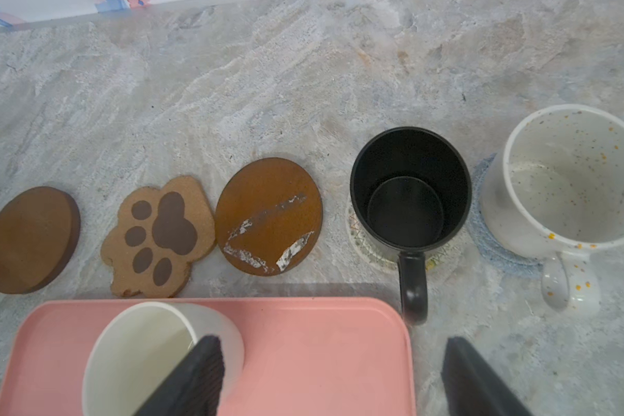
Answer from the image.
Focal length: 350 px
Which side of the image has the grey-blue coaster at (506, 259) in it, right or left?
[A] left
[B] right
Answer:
B
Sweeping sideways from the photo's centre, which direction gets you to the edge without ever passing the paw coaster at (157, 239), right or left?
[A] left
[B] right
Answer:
B
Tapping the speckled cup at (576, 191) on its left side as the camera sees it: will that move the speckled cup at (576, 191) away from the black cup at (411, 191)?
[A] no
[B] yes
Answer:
B
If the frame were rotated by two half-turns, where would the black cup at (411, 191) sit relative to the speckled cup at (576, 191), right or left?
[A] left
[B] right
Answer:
A
